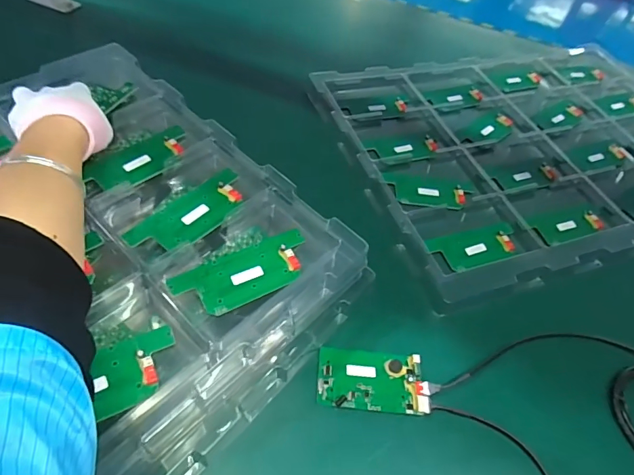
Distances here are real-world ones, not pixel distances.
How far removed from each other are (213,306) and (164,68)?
0.53 meters

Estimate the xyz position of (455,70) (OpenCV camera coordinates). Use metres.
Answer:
(0.263, -0.318, 0.806)

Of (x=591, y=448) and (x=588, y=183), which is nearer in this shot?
(x=591, y=448)

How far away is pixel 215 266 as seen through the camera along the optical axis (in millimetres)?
403

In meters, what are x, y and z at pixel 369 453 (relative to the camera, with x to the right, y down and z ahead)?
(0.050, 0.204, 0.403)

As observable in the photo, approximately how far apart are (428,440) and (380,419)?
1.93 inches

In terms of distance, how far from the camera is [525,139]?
2.298 ft

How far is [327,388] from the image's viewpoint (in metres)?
0.42

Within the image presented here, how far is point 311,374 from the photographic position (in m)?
0.43

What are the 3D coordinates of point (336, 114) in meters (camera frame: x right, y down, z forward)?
(0.031, -0.190, 0.653)

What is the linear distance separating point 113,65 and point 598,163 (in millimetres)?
748

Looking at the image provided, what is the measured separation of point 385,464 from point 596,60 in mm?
919

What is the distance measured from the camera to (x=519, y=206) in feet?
2.05

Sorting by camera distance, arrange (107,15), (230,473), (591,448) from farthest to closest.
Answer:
(107,15), (591,448), (230,473)

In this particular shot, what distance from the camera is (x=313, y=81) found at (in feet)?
2.27

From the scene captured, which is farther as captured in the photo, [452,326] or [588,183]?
[588,183]

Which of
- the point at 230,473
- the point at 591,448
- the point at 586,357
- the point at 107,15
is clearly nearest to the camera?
the point at 230,473

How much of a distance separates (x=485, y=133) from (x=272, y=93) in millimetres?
393

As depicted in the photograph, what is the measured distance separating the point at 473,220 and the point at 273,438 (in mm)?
403

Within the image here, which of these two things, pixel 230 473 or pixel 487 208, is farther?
pixel 487 208

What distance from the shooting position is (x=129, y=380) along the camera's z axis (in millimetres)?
344

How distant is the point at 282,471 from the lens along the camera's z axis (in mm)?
387

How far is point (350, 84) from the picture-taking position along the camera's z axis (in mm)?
751
